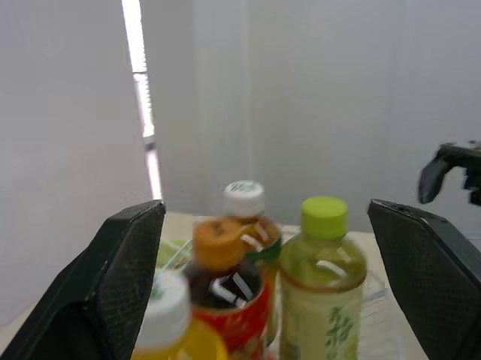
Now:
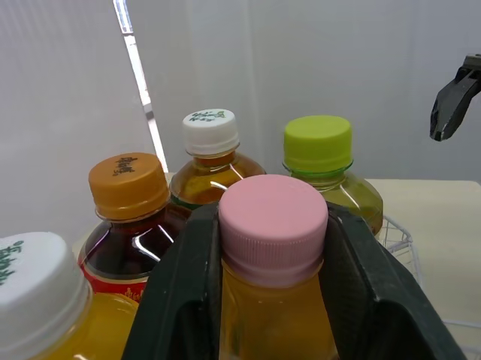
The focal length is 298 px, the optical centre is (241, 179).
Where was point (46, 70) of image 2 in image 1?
[62, 103]
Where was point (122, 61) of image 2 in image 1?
[130, 98]
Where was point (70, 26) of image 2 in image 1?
[89, 65]
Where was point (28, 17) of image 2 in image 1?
[55, 56]
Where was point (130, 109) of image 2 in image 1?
[132, 141]
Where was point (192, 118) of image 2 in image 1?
[232, 188]
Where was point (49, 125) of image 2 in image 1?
[57, 152]
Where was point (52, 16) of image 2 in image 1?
[76, 56]
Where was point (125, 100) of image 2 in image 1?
[128, 133]
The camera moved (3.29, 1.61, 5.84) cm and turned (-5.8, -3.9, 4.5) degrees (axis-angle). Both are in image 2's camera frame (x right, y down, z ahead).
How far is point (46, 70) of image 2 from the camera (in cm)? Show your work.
Match in image 1: (62, 103)
Lens distortion: small
Corrected for the turn = (62, 103) rotated by (5.8, 3.9, -4.5) degrees = (78, 87)
Shift in x = 78 - 46 = 32 px
Pixels from centre = 78 - 241 = -163 px
Depth = (focal length * move right - pixels from centre * move ahead) / shift = (298 * 3.29 - (-163) * 5.84) / 32 = (980.42 - (-951.92)) / 32 = 1932.34 / 32 = 60.4 cm
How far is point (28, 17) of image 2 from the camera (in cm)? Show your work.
Match in image 1: (55, 56)
Lens distortion: small
Corrected for the turn = (55, 56) rotated by (5.8, 3.9, -4.5) degrees = (64, 40)
Shift in x = 64 - 28 = 36 px
Pixels from centre = 64 - 241 = -177 px
Depth = (focal length * move right - pixels from centre * move ahead) / shift = (298 * 3.29 - (-177) * 5.84) / 36 = (980.42 - (-1033.68)) / 36 = 2014.1 / 36 = 55.9 cm
